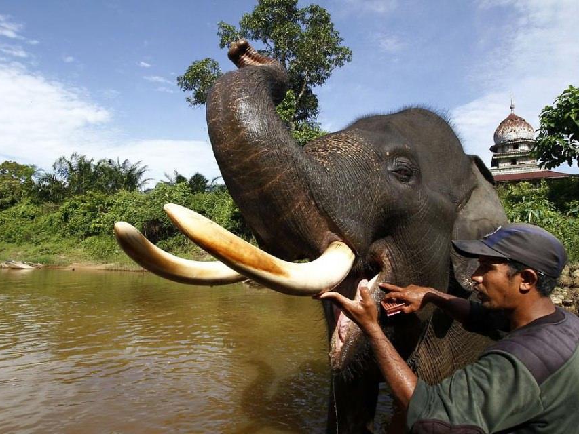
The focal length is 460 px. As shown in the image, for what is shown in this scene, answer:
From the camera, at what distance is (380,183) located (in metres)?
2.10

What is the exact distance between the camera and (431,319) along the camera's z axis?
7.77ft

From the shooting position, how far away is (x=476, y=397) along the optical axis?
3.60 feet

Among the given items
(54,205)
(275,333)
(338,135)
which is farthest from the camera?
(54,205)

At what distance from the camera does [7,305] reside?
29.5 ft

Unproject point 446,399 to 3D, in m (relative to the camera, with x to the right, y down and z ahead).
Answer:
(0.38, 0.44, 1.12)

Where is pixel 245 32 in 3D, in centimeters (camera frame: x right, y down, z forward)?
(-176, -737, 1854)

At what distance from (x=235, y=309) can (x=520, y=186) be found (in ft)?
26.6

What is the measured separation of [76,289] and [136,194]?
1196 centimetres

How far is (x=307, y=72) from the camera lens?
18.4 meters

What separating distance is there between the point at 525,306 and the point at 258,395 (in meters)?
3.31

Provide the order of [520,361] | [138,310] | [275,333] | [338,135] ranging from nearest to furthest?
[520,361] < [338,135] < [275,333] < [138,310]

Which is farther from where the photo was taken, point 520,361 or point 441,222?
point 441,222

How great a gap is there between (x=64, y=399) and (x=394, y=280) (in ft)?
10.9

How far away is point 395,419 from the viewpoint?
2939mm

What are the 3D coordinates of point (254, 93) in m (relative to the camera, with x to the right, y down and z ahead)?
(-0.13, -0.48, 1.80)

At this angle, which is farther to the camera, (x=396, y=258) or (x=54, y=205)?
(x=54, y=205)

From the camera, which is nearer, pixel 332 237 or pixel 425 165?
pixel 332 237

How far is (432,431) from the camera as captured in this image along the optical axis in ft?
3.63

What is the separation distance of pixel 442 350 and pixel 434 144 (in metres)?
1.11

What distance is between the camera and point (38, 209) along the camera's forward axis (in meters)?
27.1

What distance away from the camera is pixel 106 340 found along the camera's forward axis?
245 inches

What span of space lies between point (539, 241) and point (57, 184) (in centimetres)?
3088
